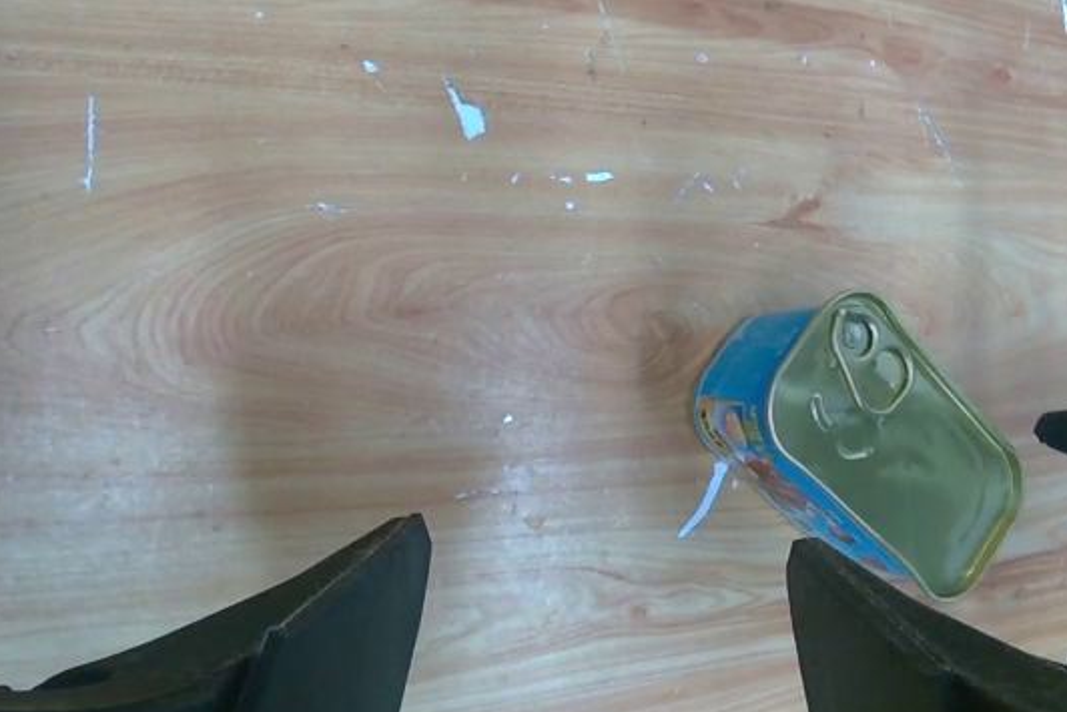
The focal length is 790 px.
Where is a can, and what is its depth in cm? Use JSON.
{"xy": [823, 404], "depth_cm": 21.8}
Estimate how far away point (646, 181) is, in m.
0.244
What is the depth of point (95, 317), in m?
0.189
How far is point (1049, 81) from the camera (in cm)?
30.9
